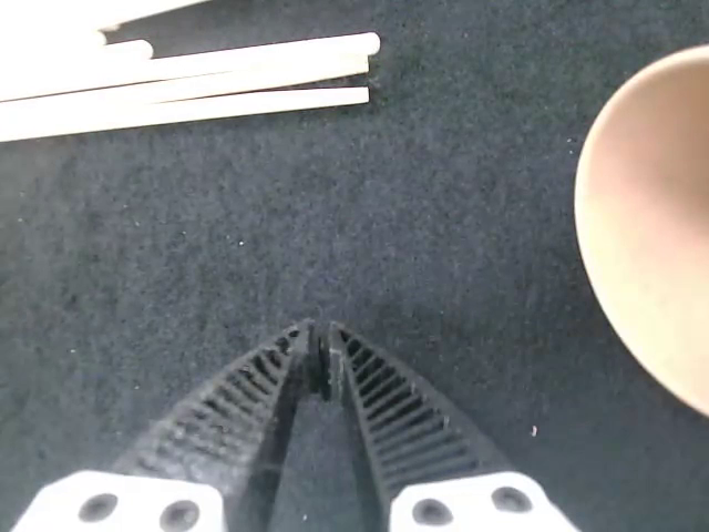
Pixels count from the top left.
<question>Is the chopsticks at (187,83) less than 10 centimeters away from where the picture was taken? Return a boolean.</question>
<answer>false</answer>
<question>which one closer to camera, the surface at (65,262) or the surface at (419,452)? Answer in a sentence.</question>
<answer>The surface at (419,452) is closest.</answer>
<question>For my depth test, please say which of the surface at (441,413) and the surface at (665,323) is the farther object. Tell me briefly.</question>
<answer>The surface at (665,323), by depth.</answer>
<question>If I'm looking through this camera, how far away is the surface at (410,42)? Answer in a sentence.</question>
<answer>I'd estimate 14.8 centimeters.</answer>
<question>Is the separation between the surface at (483,231) and the camera under 10 centimeters? Return a boolean.</question>
<answer>false</answer>
<question>What's the range from the camera to the surface at (456,258)? Answer in a sentence.</question>
<answer>The camera is 14.0 centimeters from the surface at (456,258).</answer>
<question>How far are the surface at (441,413) and the chopsticks at (187,83) from each other? Tell me briefly.</question>
<answer>Around 11.7 centimeters.</answer>
